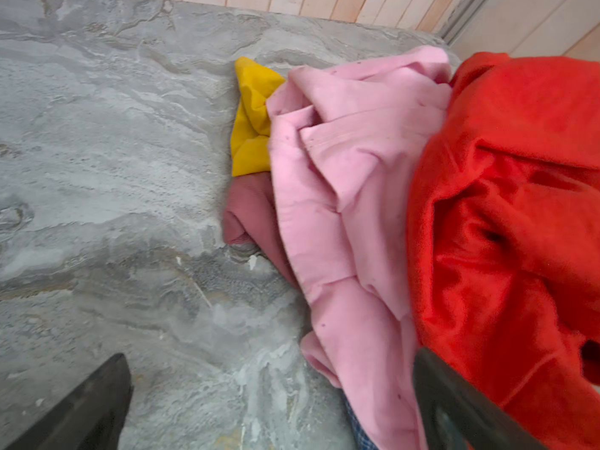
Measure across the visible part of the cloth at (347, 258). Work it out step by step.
True size ≈ 25.7 cm
Edges: (338, 387), (361, 61)
Size in the image = √((361 − 338)² + (387 − 61)²) = 327 px
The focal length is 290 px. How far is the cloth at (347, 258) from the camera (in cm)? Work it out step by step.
Distance from the camera = focal length × true size / size in the image = 290 × 25.7 / 327 = 22.8 cm
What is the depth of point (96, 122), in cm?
26.8
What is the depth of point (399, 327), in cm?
19.8
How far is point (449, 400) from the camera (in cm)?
7.5
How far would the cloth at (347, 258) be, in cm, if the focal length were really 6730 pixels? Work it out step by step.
Distance from the camera = focal length × true size / size in the image = 6730 × 25.7 / 327 = 528.9 cm
